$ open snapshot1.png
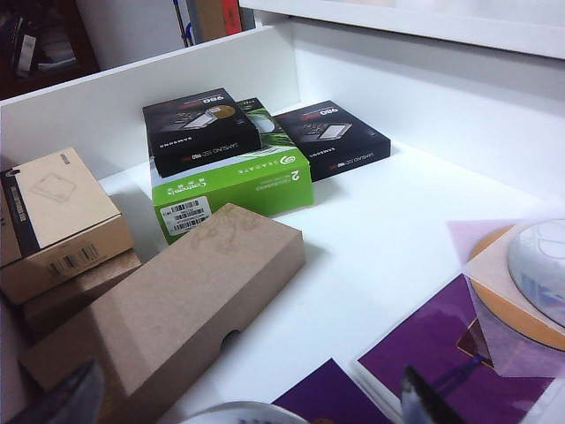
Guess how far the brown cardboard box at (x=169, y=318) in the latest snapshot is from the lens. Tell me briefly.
Approximately 25.5 cm.
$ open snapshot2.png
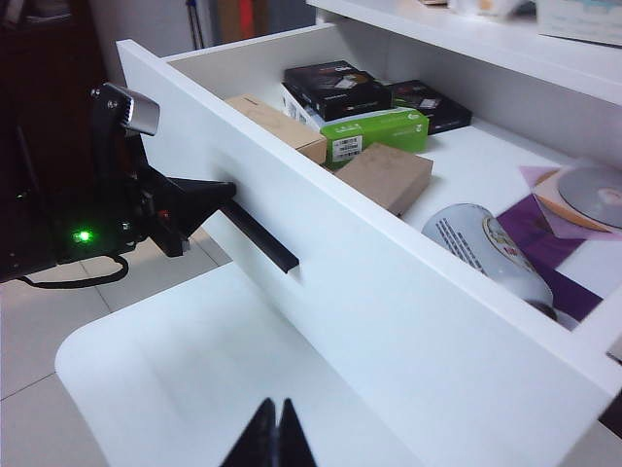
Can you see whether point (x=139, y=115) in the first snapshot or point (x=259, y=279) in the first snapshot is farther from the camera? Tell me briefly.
That would be point (x=139, y=115) in the first snapshot.
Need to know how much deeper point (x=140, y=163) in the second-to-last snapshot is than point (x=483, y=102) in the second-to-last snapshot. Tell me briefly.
By about 14.3 cm.
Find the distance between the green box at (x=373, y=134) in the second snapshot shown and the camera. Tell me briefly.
The green box at (x=373, y=134) in the second snapshot shown sits about 55.9 cm away.
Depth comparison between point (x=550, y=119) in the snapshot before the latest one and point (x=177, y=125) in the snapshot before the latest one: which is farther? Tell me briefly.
Point (x=177, y=125) in the snapshot before the latest one is farther.
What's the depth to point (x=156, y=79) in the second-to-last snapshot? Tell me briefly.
Looks like 46.3 cm.
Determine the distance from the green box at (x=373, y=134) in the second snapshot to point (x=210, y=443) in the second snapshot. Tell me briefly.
Approximately 40.1 cm.
